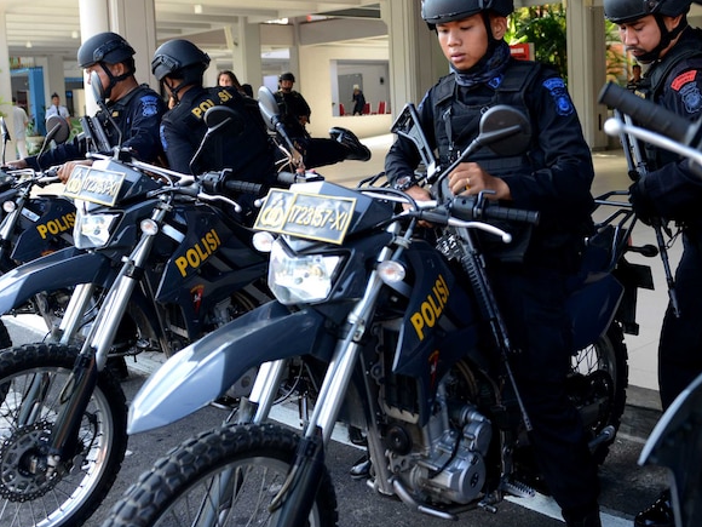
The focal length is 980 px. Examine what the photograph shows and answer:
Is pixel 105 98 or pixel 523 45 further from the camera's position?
pixel 523 45

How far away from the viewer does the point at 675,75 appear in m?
3.12

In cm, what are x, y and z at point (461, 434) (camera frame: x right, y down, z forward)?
(32, 50, 283)

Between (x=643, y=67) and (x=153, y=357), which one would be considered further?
(x=153, y=357)

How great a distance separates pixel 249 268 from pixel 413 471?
1.49 metres

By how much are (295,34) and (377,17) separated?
481 centimetres

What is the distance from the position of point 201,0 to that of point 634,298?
16529 mm

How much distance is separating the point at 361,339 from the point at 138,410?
1.87 feet

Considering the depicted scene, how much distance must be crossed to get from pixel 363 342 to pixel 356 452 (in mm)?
1916

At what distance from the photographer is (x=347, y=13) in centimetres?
2463

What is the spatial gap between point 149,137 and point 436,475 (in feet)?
9.74

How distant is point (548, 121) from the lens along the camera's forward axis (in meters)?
2.92

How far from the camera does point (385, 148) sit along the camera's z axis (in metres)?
26.7

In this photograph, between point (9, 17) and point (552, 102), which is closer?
point (552, 102)

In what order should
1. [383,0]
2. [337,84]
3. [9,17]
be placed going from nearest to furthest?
[383,0], [9,17], [337,84]

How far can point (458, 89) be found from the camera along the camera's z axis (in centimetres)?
311

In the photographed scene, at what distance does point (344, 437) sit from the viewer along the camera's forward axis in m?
4.45

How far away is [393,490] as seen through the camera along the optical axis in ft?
8.94

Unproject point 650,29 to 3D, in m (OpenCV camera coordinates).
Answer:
(0.99, -0.77, 3.23)

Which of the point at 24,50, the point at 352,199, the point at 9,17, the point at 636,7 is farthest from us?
the point at 24,50

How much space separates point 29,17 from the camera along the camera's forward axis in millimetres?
21428

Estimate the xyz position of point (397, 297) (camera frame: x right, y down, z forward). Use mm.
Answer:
(127, 92, 2663)

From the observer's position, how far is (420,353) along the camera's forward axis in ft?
8.47
